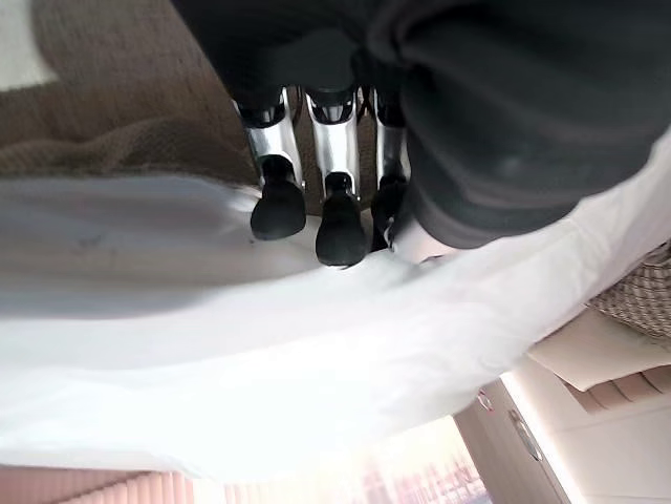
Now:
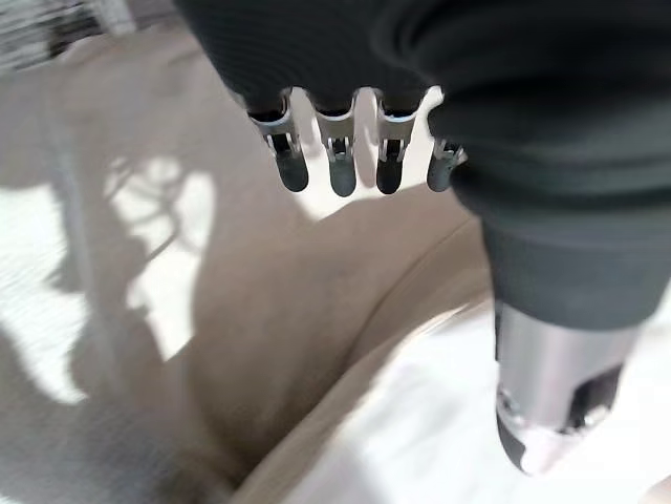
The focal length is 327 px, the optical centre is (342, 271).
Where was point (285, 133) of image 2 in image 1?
moved
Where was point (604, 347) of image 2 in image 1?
moved
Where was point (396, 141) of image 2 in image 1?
moved
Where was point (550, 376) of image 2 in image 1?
moved
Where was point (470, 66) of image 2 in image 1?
on the gripper
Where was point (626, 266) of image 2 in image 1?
moved
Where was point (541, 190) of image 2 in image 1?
on the gripper
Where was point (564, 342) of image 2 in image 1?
moved
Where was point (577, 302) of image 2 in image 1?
moved
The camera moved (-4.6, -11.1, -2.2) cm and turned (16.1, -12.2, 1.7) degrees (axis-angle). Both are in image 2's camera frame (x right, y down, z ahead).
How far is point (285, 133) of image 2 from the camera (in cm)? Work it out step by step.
Same point in image 1: it moved, so can't triangulate
Depth by eye ≈ 13.2 cm
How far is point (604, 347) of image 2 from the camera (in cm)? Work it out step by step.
Same point in image 1: it moved, so can't triangulate
Depth by eye ≈ 7.5 cm
